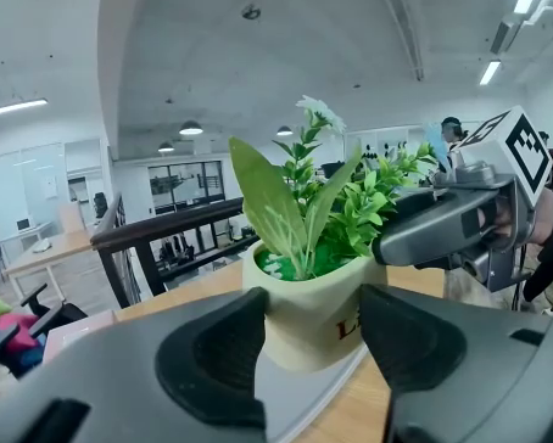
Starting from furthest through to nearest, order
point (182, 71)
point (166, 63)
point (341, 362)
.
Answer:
1. point (182, 71)
2. point (166, 63)
3. point (341, 362)

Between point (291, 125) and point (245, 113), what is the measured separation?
172.0 cm

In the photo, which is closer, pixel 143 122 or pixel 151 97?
pixel 151 97

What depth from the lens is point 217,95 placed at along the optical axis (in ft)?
14.193

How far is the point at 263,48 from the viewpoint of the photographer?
262.4 cm

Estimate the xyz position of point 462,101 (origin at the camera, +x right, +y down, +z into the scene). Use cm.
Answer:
(477.7, -307.9, 268.6)

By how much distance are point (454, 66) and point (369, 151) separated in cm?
438.2

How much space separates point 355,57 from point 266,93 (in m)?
2.649

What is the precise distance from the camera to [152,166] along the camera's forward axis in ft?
19.643

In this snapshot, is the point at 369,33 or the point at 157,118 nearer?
the point at 369,33

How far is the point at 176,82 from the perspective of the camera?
129.76 inches

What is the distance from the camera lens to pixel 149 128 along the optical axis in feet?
17.292

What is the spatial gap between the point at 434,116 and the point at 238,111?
6.166 meters

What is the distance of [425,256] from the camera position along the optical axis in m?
0.095

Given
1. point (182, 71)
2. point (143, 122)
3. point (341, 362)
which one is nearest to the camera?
point (341, 362)

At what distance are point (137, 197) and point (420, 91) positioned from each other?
956.9 cm

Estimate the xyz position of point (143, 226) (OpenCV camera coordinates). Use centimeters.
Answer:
(-49.6, 3.0, 63.3)

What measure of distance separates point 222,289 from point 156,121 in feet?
21.651

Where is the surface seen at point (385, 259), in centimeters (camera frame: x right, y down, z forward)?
(6.8, 2.6, 10.4)

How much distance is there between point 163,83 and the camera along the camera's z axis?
3218mm

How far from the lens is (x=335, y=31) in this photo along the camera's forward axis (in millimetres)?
2075

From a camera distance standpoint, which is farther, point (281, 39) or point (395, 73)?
point (395, 73)

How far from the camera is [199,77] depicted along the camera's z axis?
332.9 centimetres
